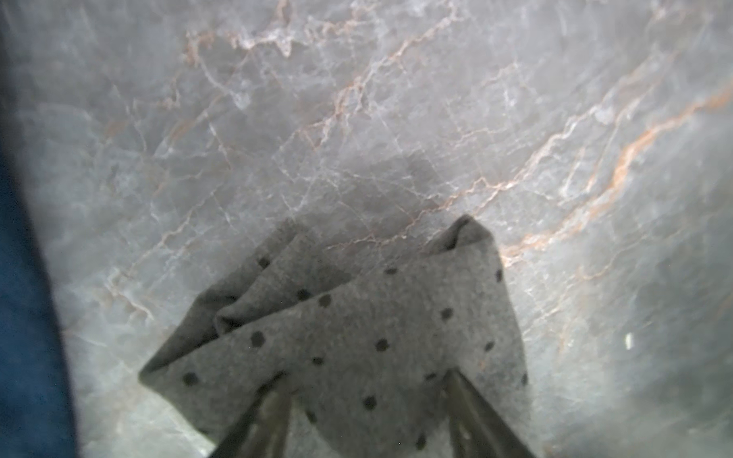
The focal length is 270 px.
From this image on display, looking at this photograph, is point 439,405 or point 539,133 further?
point 539,133

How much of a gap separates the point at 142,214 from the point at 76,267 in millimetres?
30

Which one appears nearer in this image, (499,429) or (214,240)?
(499,429)

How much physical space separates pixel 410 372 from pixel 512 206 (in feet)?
0.255

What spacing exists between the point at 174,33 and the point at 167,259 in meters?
0.073

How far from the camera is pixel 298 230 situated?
0.106 meters

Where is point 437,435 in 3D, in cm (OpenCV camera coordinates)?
(2.4, 6.6, 9.2)

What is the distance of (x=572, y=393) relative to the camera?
0.454 ft

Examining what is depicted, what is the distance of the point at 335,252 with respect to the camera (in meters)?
0.110

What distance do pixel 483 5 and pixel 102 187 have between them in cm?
15.2

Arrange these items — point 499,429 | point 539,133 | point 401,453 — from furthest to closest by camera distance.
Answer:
point 539,133 > point 401,453 > point 499,429

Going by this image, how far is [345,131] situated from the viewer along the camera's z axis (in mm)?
103

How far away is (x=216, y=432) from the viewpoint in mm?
83

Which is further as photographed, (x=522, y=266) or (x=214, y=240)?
(x=522, y=266)

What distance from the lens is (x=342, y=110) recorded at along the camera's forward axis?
0.332 ft

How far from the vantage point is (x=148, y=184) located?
0.315 feet

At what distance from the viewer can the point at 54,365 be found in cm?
9.8

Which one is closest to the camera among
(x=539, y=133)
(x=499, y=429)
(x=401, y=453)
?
(x=499, y=429)

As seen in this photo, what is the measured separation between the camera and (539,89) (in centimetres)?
11.1

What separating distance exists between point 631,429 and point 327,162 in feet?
0.689

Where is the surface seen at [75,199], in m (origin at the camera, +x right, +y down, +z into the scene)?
(-0.101, -0.010, 0.094)

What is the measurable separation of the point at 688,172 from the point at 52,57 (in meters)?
0.258

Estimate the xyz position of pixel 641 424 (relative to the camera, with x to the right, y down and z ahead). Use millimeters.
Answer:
(152, 102, 149)
